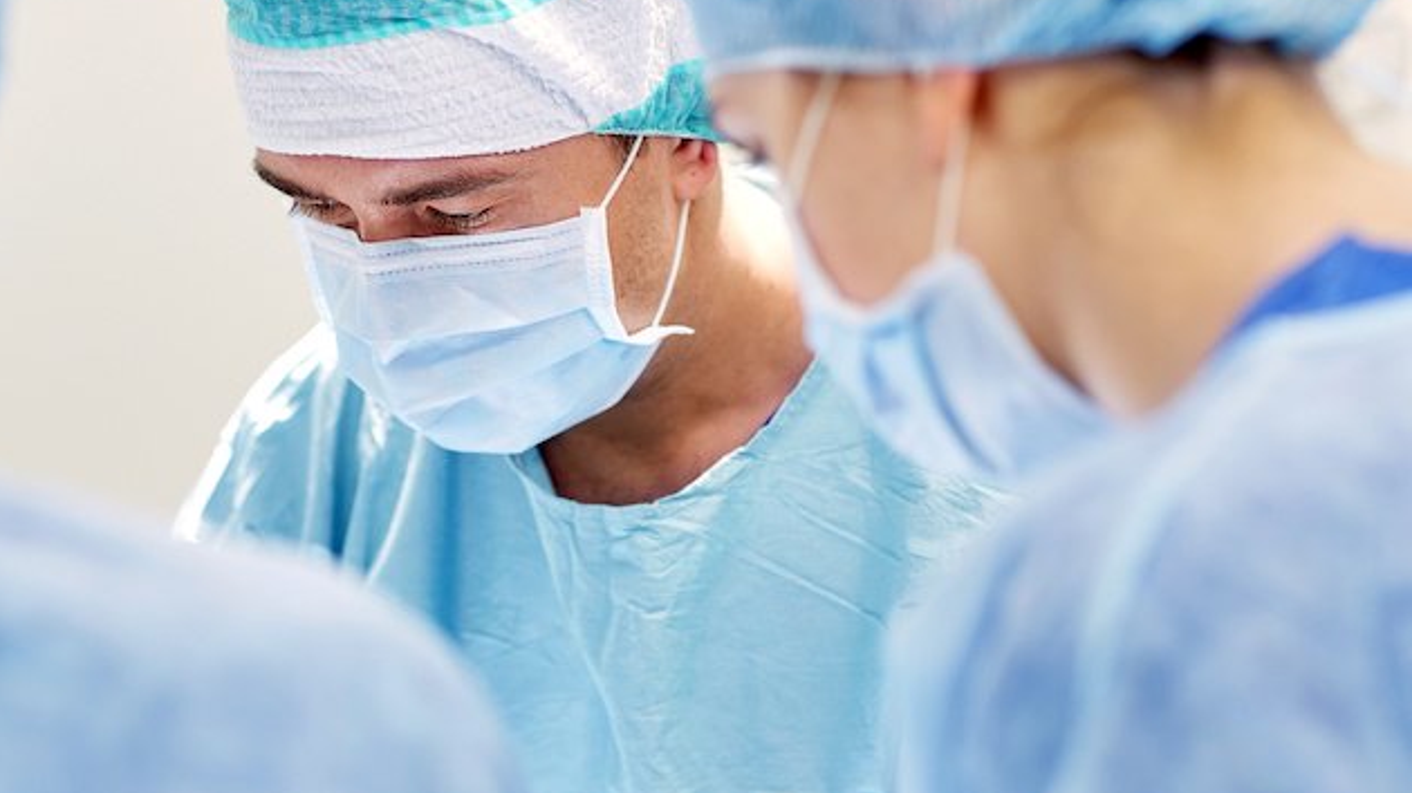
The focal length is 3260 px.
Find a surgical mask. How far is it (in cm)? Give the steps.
Position in the image: (937, 346)
Endpoints: (790, 162), (1032, 467)
Size in the image = √((1032 − 790)² + (467 − 162)²) = 389 px
Real size ≈ 13.0 cm
Distance = focal length × real size / size in the image = 3260 × 13.0 / 389 = 108.9 cm
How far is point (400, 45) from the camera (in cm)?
135.4
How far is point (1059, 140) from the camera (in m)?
1.038
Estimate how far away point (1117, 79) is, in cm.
104.1
